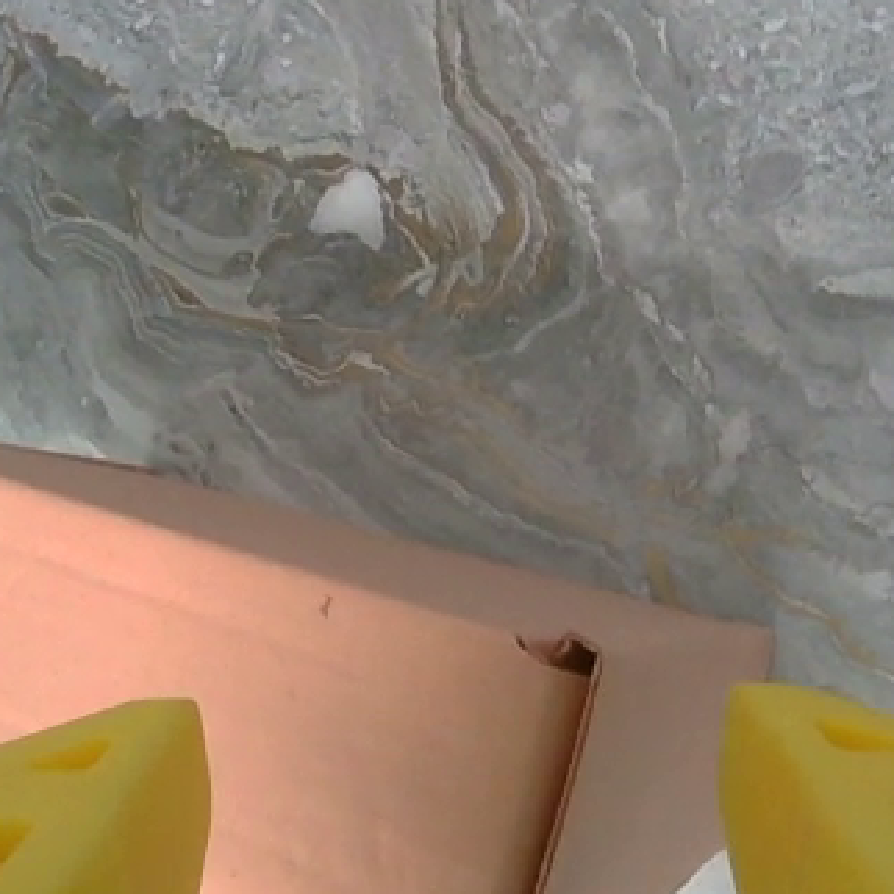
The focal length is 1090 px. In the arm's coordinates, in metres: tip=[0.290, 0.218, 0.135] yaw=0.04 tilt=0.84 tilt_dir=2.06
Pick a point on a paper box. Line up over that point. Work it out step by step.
Paper box: at (462, 748)
Where the gripper would land: (535, 730)
Gap right in the image ≈ -0.008 m
Gap up in the image ≈ -0.002 m
Image right, in the arm's axes = (cos(yaw), sin(yaw)) = (cos(0.04), sin(0.04)) = (0.999, 0.040)
Image up, in the arm's axes = (-sin(yaw), cos(yaw)) = (-0.040, 0.999)
Move = gap right × image right + gap up × image up = -0.008 × (0.999, 0.040) + (-0.002) × (-0.040, 0.999) = (-0.008, -0.002) m
Target = tip + move = (0.290, 0.218) + (-0.008, -0.002) = (0.282, 0.216) m
Length of the move = √((-0.008)² + (-0.002)²) = 0.008 m
Lined up already (within 0.02 m)? 0.008 < 0.02, so yes
